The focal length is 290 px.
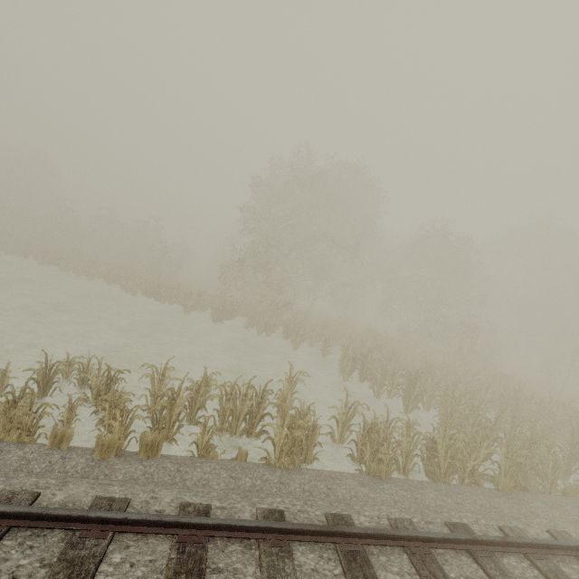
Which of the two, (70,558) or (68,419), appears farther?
(68,419)

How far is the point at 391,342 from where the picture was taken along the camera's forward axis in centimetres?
2028

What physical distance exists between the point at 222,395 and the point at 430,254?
24.0m

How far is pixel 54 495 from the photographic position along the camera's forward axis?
167 inches

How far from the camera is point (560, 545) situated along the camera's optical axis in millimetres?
5375

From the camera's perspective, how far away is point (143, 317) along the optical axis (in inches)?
731

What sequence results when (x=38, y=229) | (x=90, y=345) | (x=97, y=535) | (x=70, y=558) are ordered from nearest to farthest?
(x=70, y=558) < (x=97, y=535) < (x=90, y=345) < (x=38, y=229)

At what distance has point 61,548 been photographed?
3592mm

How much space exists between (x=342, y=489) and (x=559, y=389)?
26.3 metres

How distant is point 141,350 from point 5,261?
947 inches

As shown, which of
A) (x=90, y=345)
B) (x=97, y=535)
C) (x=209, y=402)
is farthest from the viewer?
(x=90, y=345)

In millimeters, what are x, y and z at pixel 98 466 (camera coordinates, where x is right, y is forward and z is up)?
(-3390, 5129, -3133)

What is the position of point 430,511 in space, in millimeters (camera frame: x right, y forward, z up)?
(2823, 5809, -4456)

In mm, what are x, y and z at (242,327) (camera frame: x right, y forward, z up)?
(-3550, 21641, -2807)

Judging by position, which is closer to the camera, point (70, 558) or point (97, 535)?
point (70, 558)

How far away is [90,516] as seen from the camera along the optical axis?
3842 millimetres

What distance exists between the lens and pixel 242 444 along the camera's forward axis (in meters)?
8.18

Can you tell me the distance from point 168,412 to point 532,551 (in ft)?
25.3

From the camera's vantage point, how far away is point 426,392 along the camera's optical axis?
13.0m

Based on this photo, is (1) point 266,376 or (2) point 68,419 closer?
(2) point 68,419

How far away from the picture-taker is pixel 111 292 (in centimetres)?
2355
